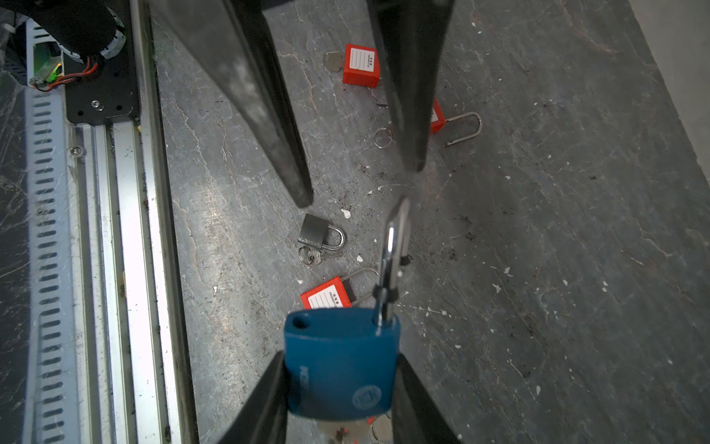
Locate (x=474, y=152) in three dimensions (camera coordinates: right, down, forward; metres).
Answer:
(0.176, -0.084, 0.325)

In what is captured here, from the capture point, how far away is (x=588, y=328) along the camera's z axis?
0.985 feet

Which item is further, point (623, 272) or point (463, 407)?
point (623, 272)

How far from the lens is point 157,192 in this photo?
0.924 ft

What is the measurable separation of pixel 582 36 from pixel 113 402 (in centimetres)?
73.1

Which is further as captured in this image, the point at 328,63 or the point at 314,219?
the point at 328,63

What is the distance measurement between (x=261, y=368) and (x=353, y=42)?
0.390 m

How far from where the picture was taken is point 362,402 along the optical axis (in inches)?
3.31

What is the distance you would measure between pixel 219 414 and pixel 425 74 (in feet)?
1.051

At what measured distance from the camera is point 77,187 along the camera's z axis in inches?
10.71

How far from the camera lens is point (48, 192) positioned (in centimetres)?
26.9

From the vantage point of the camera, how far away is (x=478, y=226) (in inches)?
12.15

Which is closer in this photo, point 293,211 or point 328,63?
point 293,211

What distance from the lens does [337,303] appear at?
0.849 ft

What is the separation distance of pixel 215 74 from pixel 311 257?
225mm

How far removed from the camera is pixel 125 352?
25.6 cm

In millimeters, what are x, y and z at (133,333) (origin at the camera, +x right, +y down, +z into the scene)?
(-211, 108, 256)
